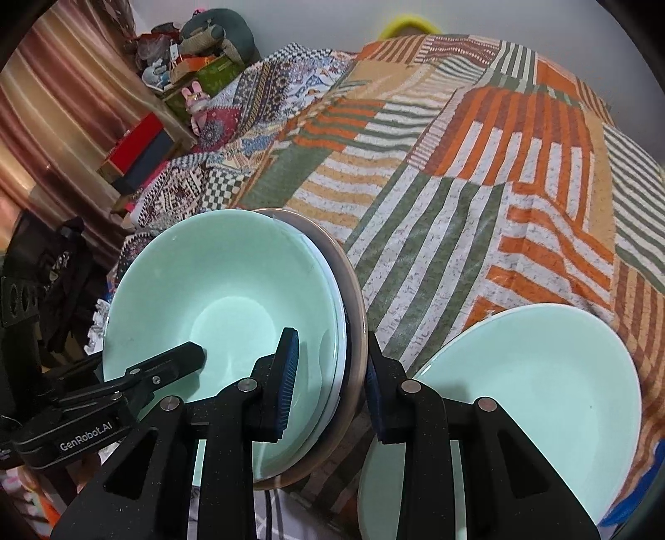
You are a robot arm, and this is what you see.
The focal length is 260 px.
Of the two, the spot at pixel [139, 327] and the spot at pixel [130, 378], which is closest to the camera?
The spot at pixel [130, 378].
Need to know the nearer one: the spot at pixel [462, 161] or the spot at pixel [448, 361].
The spot at pixel [448, 361].
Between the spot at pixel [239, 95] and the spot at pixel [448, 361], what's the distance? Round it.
36 in.
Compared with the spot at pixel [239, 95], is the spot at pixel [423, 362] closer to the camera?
Yes.
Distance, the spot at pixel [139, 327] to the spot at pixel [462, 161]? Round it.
12 in.
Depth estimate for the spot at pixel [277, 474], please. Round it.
3 in.
